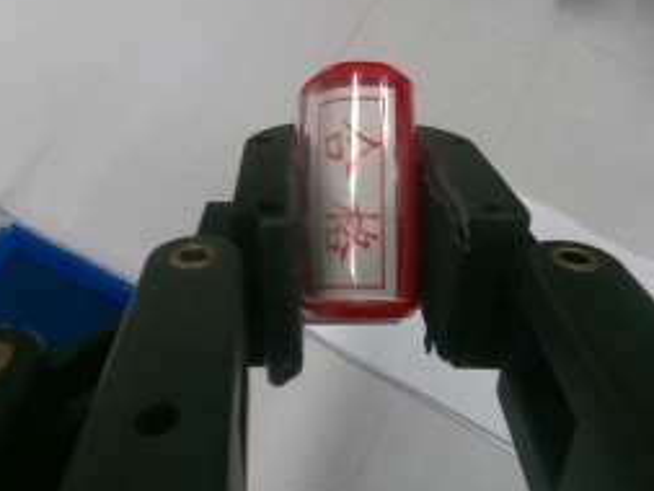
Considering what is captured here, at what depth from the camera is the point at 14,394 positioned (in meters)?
0.057

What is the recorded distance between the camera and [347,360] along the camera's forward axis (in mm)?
225

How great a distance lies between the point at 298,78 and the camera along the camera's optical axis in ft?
0.886

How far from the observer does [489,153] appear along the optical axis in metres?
0.268

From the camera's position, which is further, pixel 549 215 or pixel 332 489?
pixel 549 215

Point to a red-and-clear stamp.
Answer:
(358,192)

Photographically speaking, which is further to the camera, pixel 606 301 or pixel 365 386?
pixel 365 386

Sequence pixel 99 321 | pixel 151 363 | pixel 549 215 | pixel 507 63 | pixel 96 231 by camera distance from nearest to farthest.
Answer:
pixel 151 363, pixel 99 321, pixel 96 231, pixel 549 215, pixel 507 63

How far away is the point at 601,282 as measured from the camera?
0.075 metres

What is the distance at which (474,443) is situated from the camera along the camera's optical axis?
0.219m

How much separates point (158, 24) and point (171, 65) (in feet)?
0.086

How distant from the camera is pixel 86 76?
257 millimetres

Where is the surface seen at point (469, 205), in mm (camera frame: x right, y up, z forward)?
(21, 6, 85)

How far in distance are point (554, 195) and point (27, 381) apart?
0.251 m

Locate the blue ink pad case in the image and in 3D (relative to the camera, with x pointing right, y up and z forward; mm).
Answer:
(11, 293), at (-116, -18, 203)

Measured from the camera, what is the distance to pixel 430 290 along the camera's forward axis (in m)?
0.098

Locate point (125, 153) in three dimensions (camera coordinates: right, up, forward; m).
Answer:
(-0.089, 0.041, 0.245)

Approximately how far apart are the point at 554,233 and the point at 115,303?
0.623 ft

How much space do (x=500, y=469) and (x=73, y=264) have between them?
179mm
